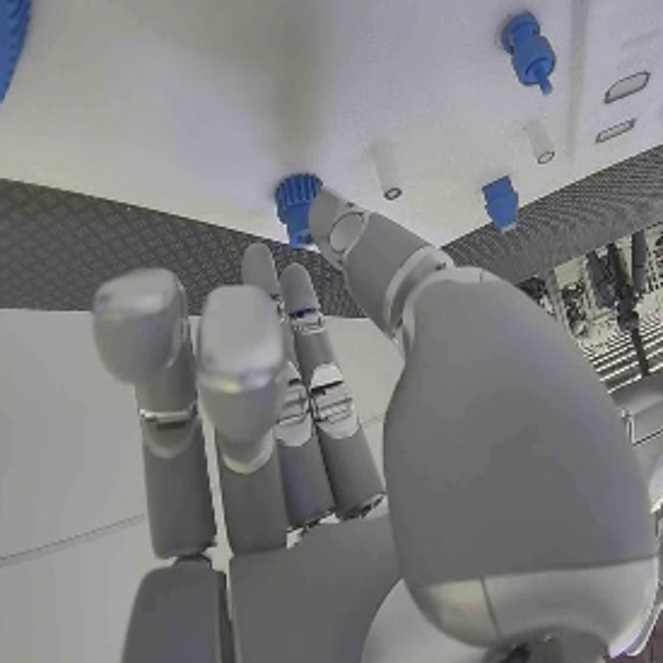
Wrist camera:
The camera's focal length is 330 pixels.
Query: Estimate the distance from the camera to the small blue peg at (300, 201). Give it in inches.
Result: 5.2 in
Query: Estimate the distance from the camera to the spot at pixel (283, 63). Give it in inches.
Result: 3.3 in
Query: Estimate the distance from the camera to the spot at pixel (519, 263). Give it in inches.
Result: 15.7 in
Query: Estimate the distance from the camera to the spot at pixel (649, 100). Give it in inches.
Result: 3.7 in
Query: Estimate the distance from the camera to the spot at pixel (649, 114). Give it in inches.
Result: 4.1 in
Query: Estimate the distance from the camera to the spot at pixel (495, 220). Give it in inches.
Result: 6.8 in
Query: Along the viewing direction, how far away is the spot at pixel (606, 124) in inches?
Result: 4.4 in
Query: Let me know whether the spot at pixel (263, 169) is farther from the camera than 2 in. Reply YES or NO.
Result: YES
